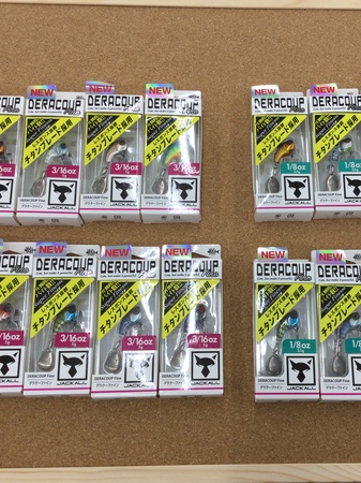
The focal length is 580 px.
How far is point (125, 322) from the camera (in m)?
0.450
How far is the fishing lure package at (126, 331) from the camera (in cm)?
46.0
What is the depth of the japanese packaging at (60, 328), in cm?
45.8
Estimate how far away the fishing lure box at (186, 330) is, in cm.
46.2
